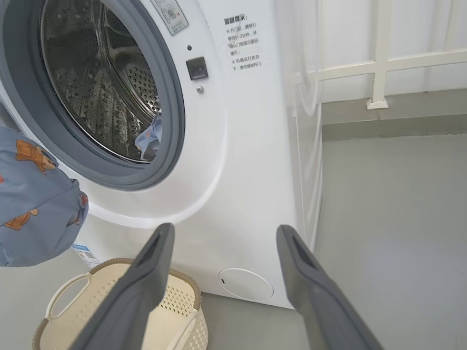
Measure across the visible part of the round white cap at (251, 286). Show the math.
True size ≈ 11.3 cm
Edge pixels: (218, 276), (274, 293)
Apparent size = √((274 − 218)² + (293 − 276)²) = 59 px
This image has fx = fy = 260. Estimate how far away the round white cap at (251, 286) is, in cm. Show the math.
Depth = focal length × true size / apparent size = 260 × 11.3 / 59 = 49.8 cm
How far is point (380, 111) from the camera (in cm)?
94.9
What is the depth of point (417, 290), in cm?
48.2
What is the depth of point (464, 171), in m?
0.688
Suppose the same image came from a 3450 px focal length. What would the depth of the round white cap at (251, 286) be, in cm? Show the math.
Depth = focal length × true size / apparent size = 3450 × 11.3 / 59 = 660.8 cm
